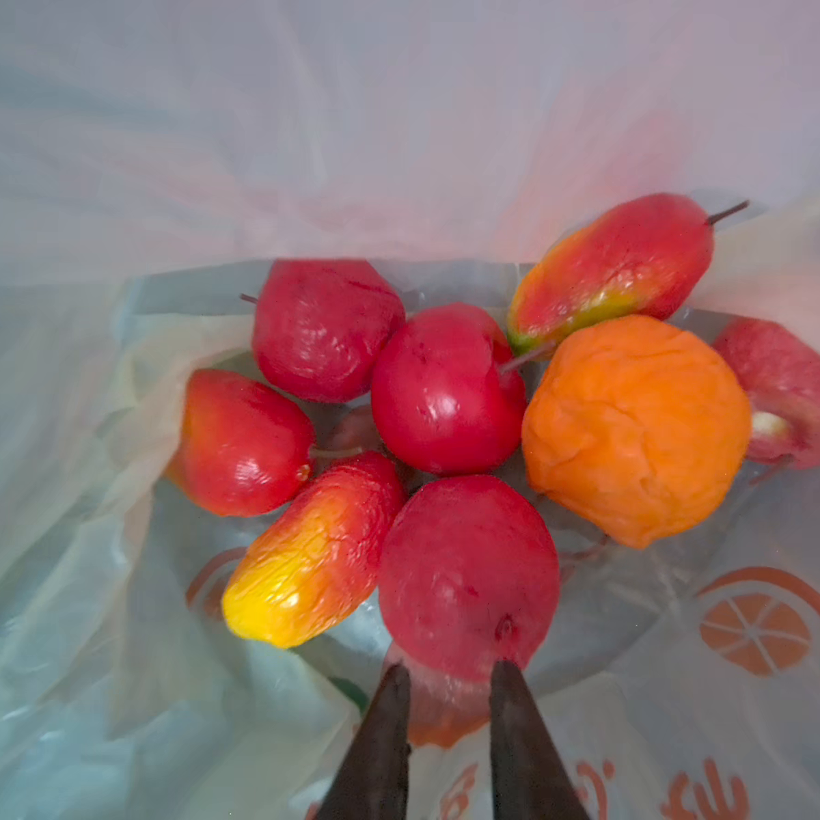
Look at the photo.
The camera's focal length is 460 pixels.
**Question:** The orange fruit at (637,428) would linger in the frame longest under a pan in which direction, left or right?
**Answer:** right

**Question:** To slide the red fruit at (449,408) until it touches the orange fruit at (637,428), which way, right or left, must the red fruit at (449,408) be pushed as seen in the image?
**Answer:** right

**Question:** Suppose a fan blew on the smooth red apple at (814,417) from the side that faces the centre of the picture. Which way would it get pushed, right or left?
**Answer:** right

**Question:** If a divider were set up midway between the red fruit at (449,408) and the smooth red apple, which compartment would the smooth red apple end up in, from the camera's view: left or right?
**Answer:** right

